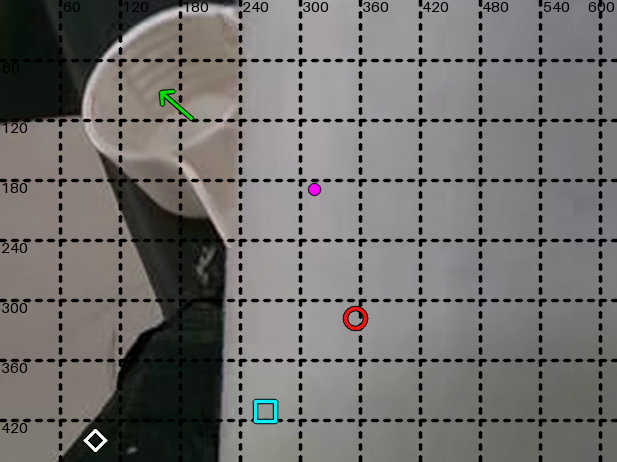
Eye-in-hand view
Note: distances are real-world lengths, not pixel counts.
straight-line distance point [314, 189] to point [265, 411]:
16 mm
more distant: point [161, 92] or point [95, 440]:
Point [161, 92]
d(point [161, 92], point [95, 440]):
278 mm
